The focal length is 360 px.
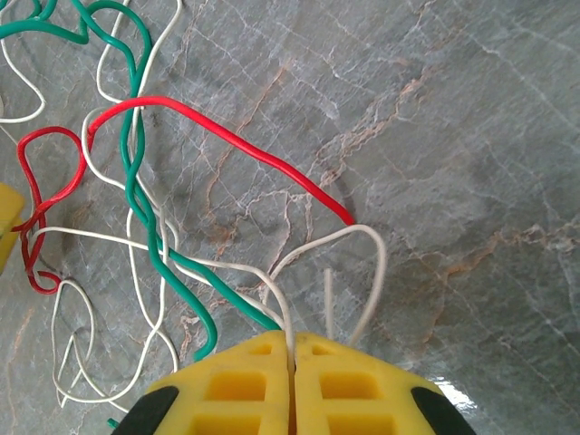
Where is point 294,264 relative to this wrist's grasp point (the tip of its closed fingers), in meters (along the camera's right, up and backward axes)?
(0.000, 0.018, -0.030)

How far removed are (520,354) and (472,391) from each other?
1.7 centimetres

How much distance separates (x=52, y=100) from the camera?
204mm

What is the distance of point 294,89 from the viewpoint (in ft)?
0.39

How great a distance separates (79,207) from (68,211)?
0.040 feet

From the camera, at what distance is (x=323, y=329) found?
11.9 cm

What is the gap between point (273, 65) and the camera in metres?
0.12

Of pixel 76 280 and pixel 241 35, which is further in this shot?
pixel 76 280

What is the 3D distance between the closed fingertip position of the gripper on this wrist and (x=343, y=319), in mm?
27

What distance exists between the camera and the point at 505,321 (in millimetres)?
90

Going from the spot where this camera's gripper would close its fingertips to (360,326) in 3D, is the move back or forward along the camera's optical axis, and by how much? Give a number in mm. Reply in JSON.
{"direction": "forward", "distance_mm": 17}

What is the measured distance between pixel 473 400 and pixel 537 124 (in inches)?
2.90

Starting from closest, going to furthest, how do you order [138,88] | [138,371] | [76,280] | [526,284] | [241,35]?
[526,284]
[241,35]
[138,88]
[138,371]
[76,280]

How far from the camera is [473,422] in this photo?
0.316 feet

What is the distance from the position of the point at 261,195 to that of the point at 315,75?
0.147ft

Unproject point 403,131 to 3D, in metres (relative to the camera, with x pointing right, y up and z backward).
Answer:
(0.031, 0.024, -0.101)

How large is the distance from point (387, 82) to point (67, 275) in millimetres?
209

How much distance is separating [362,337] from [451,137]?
6.5 cm

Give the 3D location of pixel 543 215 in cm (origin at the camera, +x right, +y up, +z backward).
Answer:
(6.0, 0.0, -8.5)

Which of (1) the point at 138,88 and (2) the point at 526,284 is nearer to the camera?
(2) the point at 526,284

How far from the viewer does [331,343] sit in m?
0.08

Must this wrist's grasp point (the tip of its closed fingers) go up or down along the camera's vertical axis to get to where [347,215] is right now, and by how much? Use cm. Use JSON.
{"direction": "up", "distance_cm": 3.5}

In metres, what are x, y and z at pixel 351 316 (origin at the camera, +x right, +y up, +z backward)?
(0.018, -0.033, -0.113)

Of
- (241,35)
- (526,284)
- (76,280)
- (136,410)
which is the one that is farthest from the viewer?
(76,280)

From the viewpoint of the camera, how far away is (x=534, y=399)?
8.8cm

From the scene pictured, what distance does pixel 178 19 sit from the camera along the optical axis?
145 millimetres
